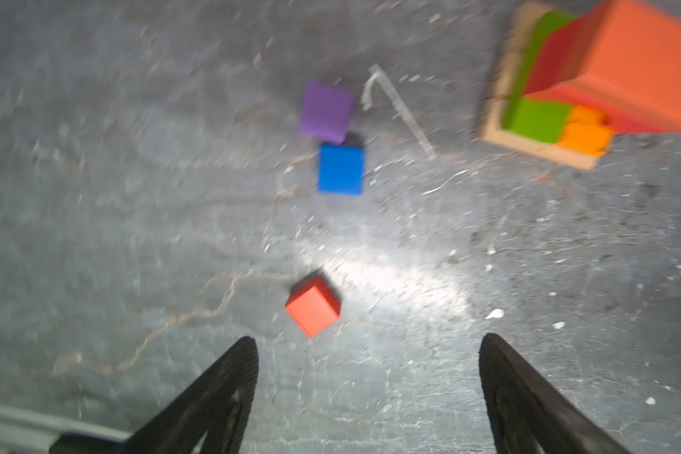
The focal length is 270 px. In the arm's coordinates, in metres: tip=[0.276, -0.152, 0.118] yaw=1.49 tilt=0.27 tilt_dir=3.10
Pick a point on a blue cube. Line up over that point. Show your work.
Blue cube: pixel (342, 160)
Going straight down, the gripper lands at: (367, 243)
Offset right in the picture ≈ -0.016 m
Offset up in the picture ≈ 0.060 m
Picture right, in the arm's axes = (cos(yaw), sin(yaw)) = (cos(1.49), sin(1.49)) = (0.081, 0.997)
Picture up, in the arm's axes = (-sin(yaw), cos(yaw)) = (-0.997, 0.081)
Move = offset right × picture right + offset up × picture up = -0.016 × (0.081, 0.997) + 0.060 × (-0.997, 0.081) = (-0.061, -0.011) m
New position = tip + move = (0.276, -0.152) + (-0.061, -0.011) = (0.215, -0.163) m
Length of the move = √((-0.061)² + (-0.011)²) = 0.062 m
Lined up to begin with (within 0.02 m)? 0.062 ≥ 0.02, so no
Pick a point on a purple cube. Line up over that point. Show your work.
Purple cube: pixel (328, 103)
Going straight down, the gripper lands at: (367, 243)
Offset right in the picture ≈ -0.024 m
Offset up in the picture ≈ 0.092 m
Picture right, in the arm's axes = (cos(yaw), sin(yaw)) = (cos(1.49), sin(1.49)) = (0.081, 0.997)
Picture up, in the arm's axes = (-sin(yaw), cos(yaw)) = (-0.997, 0.081)
Move = offset right × picture right + offset up × picture up = -0.024 × (0.081, 0.997) + 0.092 × (-0.997, 0.081) = (-0.094, -0.016) m
New position = tip + move = (0.276, -0.152) + (-0.094, -0.016) = (0.182, -0.168) m
Length of the move = √((-0.094)² + (-0.016)²) = 0.095 m
Lined up to begin with (within 0.02 m)? 0.095 ≥ 0.02, so no
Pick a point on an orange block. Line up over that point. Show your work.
Orange block: pixel (312, 306)
Going straight down, the gripper lands at: (367, 243)
Offset right in the picture ≈ -0.041 m
Offset up in the picture ≈ -0.040 m
Picture right, in the arm's axes = (cos(yaw), sin(yaw)) = (cos(1.49), sin(1.49)) = (0.081, 0.997)
Picture up, in the arm's axes = (-sin(yaw), cos(yaw)) = (-0.997, 0.081)
Move = offset right × picture right + offset up × picture up = -0.041 × (0.081, 0.997) + (-0.040) × (-0.997, 0.081) = (0.037, -0.044) m
New position = tip + move = (0.276, -0.152) + (0.037, -0.044) = (0.313, -0.196) m
Length of the move = √(0.037² + (-0.044)²) = 0.057 m
Lined up to begin with (within 0.02 m)? 0.057 ≥ 0.02, so no
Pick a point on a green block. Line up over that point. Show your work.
Green block: pixel (536, 120)
Going straight down, the gripper lands at: (367, 243)
Offset right in the picture ≈ 0.095 m
Offset up in the picture ≈ 0.081 m
Picture right, in the arm's axes = (cos(yaw), sin(yaw)) = (cos(1.49), sin(1.49)) = (0.081, 0.997)
Picture up, in the arm's axes = (-sin(yaw), cos(yaw)) = (-0.997, 0.081)
Move = offset right × picture right + offset up × picture up = 0.095 × (0.081, 0.997) + 0.081 × (-0.997, 0.081) = (-0.073, 0.101) m
New position = tip + move = (0.276, -0.152) + (-0.073, 0.101) = (0.203, -0.051) m
Length of the move = √((-0.073)² + 0.101²) = 0.125 m
Lined up to begin with (within 0.02 m)? 0.125 ≥ 0.02, so no
